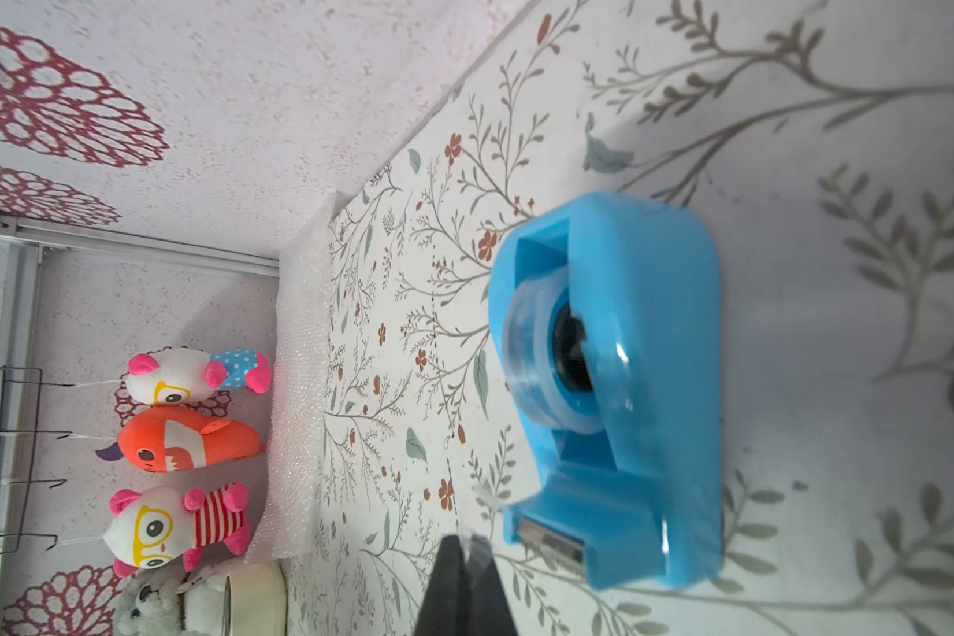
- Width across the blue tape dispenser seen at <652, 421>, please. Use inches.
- 2.2 in or so.
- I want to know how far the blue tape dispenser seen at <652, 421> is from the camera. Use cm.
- Its depth is about 9.3 cm.
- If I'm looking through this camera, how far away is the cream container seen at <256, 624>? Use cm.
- It's about 53.4 cm away.
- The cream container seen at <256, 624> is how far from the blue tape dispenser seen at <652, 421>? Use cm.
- They're about 65.2 cm apart.
